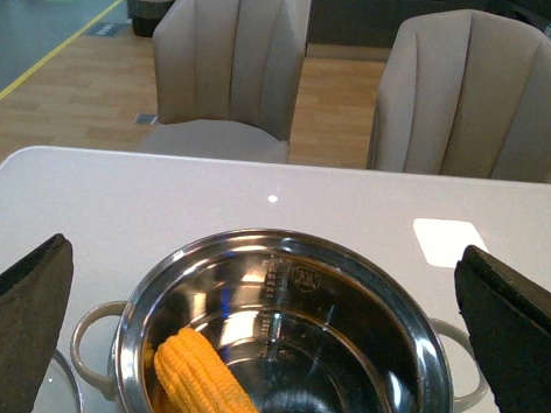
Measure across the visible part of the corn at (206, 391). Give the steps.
Actual size ≈ 4.6 cm
Endpoints: (179, 411), (232, 374)
Apparent size = √((232 - 179)² + (411 - 374)²) = 65 px
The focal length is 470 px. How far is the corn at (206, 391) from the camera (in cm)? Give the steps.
Distance = focal length · actual size / apparent size = 470 · 4.6 / 65 = 33.3 cm
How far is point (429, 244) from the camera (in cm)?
66.9
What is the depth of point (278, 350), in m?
0.441
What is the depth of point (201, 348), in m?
0.369
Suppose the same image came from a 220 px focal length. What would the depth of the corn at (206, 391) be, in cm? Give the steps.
Distance = focal length · actual size / apparent size = 220 · 4.6 / 65 = 15.6 cm
